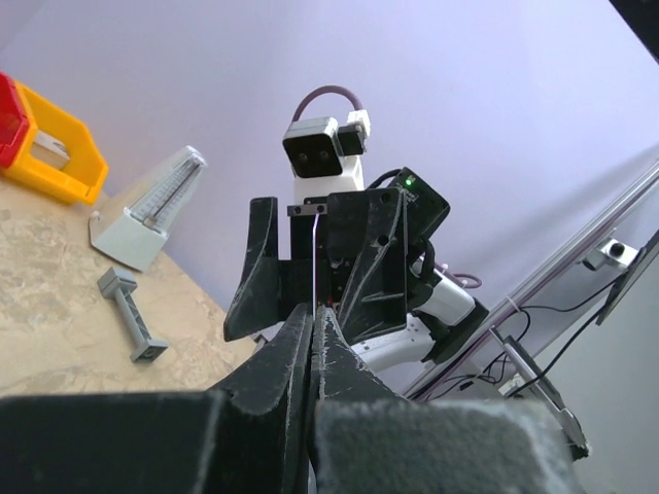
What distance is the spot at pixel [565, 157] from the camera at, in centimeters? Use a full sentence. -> The camera sees the spot at pixel [565, 157] at a depth of 76.5 centimeters.
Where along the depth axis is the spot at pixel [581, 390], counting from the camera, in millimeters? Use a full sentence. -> The depth of the spot at pixel [581, 390] is 2125 millimeters.
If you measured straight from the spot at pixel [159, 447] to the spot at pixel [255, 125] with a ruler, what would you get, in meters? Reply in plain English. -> Straight-line distance, the spot at pixel [159, 447] to the spot at pixel [255, 125]: 0.782 meters.
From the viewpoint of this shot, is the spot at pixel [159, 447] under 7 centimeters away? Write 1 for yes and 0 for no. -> 1
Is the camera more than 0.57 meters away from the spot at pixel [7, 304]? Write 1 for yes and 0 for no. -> 0
